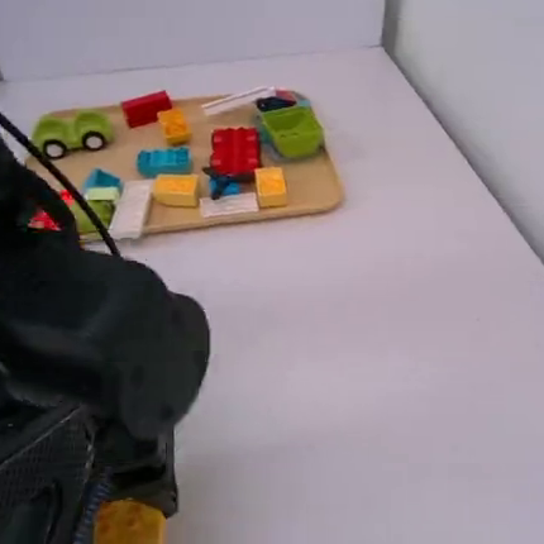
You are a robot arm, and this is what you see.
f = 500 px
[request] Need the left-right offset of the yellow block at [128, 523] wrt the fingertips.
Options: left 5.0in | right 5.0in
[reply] left 5.0in
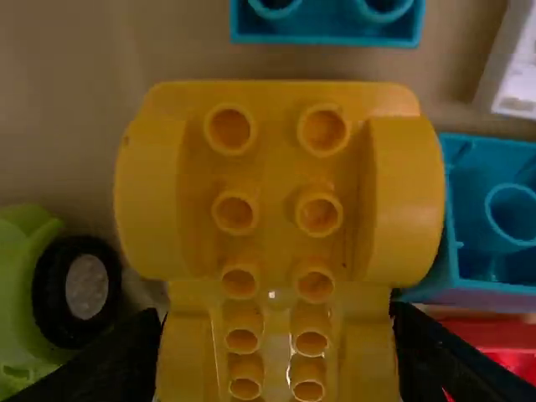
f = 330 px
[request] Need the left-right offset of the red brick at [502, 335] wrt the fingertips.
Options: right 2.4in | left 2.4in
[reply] right 2.4in
